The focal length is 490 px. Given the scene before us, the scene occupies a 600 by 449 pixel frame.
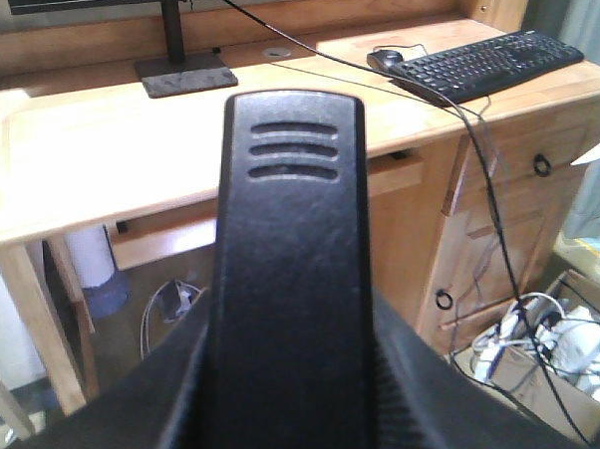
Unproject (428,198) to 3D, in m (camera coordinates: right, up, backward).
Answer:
(0.271, 0.055, -1.046)

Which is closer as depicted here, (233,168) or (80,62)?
(233,168)

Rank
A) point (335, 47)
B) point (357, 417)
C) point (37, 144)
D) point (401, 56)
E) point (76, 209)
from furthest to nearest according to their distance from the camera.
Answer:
1. point (335, 47)
2. point (401, 56)
3. point (37, 144)
4. point (76, 209)
5. point (357, 417)

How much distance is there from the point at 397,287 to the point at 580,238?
2.942 feet

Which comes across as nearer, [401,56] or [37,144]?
[37,144]

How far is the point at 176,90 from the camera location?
0.914 m

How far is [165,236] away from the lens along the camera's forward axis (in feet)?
2.297

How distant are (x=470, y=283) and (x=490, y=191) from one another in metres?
0.347

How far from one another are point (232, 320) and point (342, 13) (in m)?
1.264

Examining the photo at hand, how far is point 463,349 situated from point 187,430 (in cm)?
140.6

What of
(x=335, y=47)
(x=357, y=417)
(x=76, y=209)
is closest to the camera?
(x=357, y=417)

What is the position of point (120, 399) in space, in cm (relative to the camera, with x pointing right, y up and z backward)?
(-2.7, -2.6, -7.5)

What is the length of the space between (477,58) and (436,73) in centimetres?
13.2

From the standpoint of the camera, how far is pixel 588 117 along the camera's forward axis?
40.22 inches

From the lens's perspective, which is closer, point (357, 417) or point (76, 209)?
point (357, 417)

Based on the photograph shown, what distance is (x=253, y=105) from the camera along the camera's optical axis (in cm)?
11.1

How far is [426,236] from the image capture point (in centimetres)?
110.6

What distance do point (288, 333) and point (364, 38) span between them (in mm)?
1203

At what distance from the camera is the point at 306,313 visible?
9.5 cm

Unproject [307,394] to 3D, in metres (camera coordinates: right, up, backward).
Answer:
(0.001, -0.030, -0.090)

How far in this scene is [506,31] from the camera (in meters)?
1.245

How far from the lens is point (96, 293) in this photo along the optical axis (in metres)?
1.432

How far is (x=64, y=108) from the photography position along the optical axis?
0.854m
